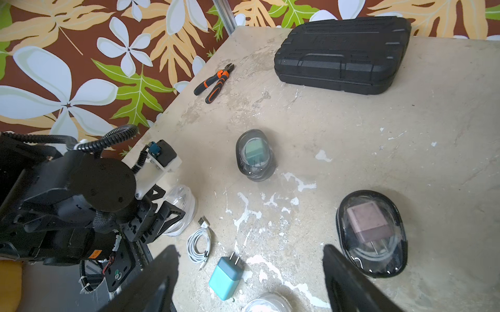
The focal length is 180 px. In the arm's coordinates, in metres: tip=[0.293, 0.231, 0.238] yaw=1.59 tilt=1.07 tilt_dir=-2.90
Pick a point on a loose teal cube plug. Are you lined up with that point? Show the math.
Loose teal cube plug: pixel (224, 278)
Going straight down, the gripper lands at: (305, 268)
Error right in the picture ≈ -0.127 m
Error up in the picture ≈ -0.013 m
Picture right, in the arm's axes = (cos(yaw), sin(yaw)) = (cos(1.59), sin(1.59)) = (-0.019, 1.000)
Picture up, in the arm's axes = (-sin(yaw), cos(yaw)) = (-1.000, -0.019)
Move = error right × picture right + error up × picture up = -0.127 × (-0.019, 1.000) + (-0.013) × (-1.000, -0.019) = (0.015, -0.127) m
New position = tip + move = (0.293, 0.231) + (0.015, -0.127) = (0.308, 0.104) m
Distance to move = √(0.015² + (-0.127)²) = 0.128 m
Lined up (within 0.02 m)? 0.128 ≥ 0.02, so no
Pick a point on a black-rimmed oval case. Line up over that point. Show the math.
Black-rimmed oval case: pixel (370, 232)
Going straight down, the gripper lands at: (305, 268)
Error right in the picture ≈ 0.096 m
Error up in the picture ≈ 0.039 m
Picture right, in the arm's axes = (cos(yaw), sin(yaw)) = (cos(1.59), sin(1.59)) = (-0.019, 1.000)
Picture up, in the arm's axes = (-sin(yaw), cos(yaw)) = (-1.000, -0.019)
Move = error right × picture right + error up × picture up = 0.096 × (-0.019, 1.000) + 0.039 × (-1.000, -0.019) = (-0.041, 0.095) m
New position = tip + move = (0.293, 0.231) + (-0.041, 0.095) = (0.252, 0.326) m
Distance to move = √((-0.041)² + 0.095²) = 0.103 m
Already lined up (within 0.02 m)? 0.103 ≥ 0.02, so no
